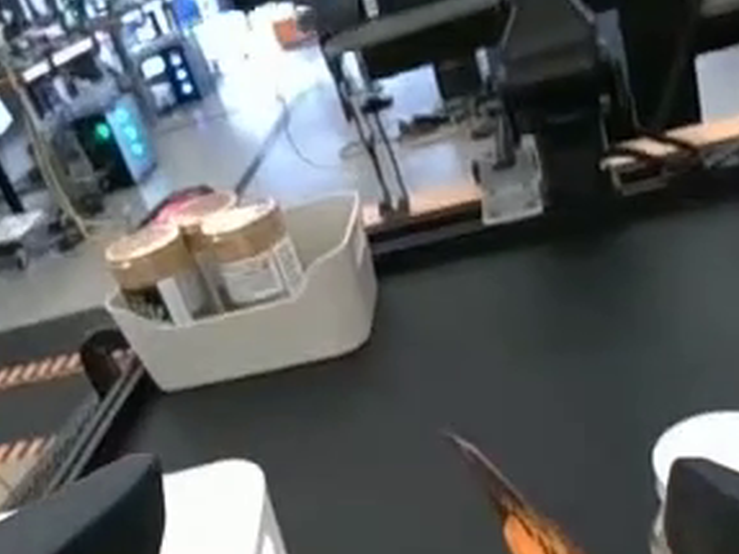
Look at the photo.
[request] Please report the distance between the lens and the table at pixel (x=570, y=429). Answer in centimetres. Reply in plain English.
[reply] The range from the camera to the table at pixel (x=570, y=429) is 47cm.
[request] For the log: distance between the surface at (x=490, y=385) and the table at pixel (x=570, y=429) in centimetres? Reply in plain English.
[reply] Going straight from the surface at (x=490, y=385) to the table at pixel (x=570, y=429) covers 8cm.
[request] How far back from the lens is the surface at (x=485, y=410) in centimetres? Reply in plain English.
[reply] The estimated depth of the surface at (x=485, y=410) from the camera is 51cm.
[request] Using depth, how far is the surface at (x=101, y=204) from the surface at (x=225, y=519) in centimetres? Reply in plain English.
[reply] The straight-line distance between the surface at (x=101, y=204) and the surface at (x=225, y=519) is 448cm.
